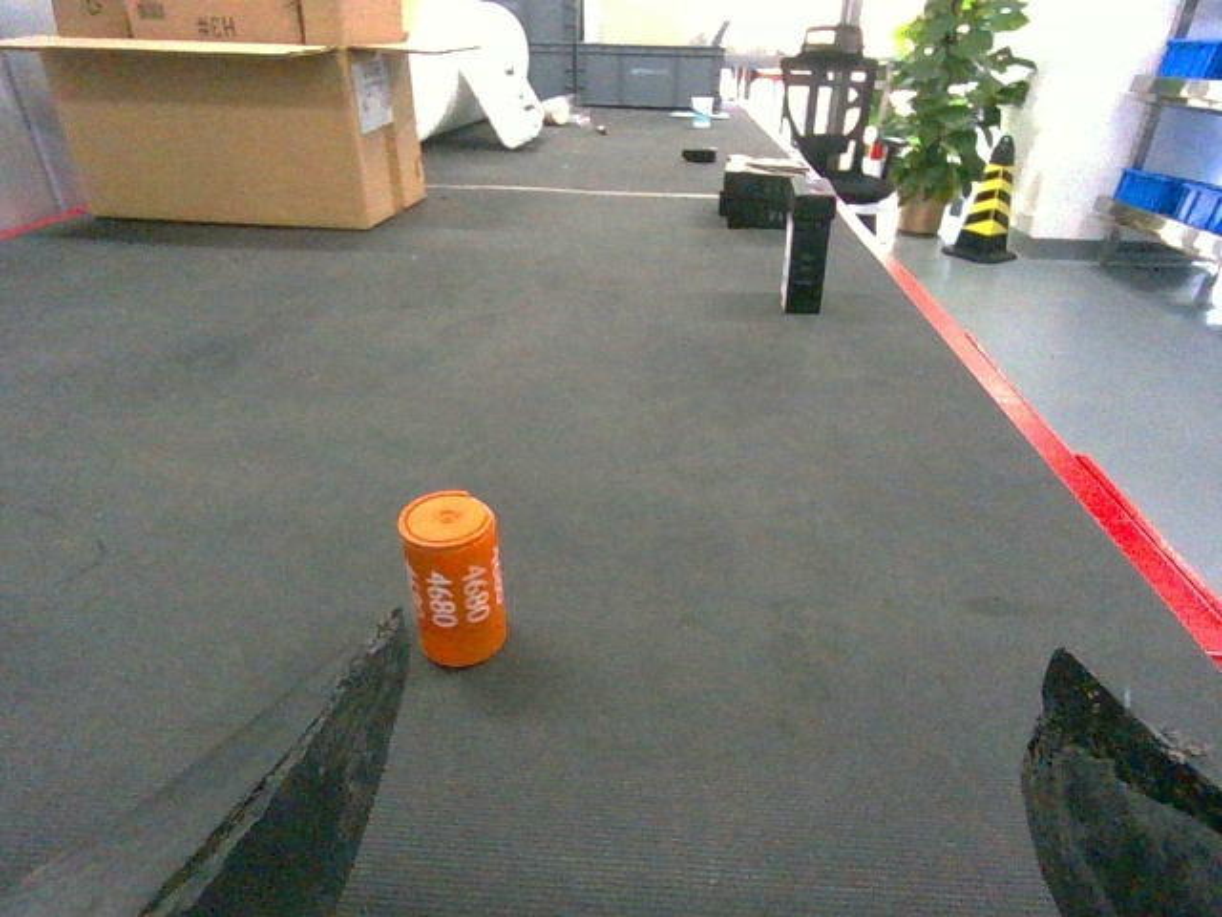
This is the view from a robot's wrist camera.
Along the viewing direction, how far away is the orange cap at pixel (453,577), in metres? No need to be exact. Approximately 0.36 metres.
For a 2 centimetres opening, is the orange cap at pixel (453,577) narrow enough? no
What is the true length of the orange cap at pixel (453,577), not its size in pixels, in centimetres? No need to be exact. I'd guess 9 centimetres.
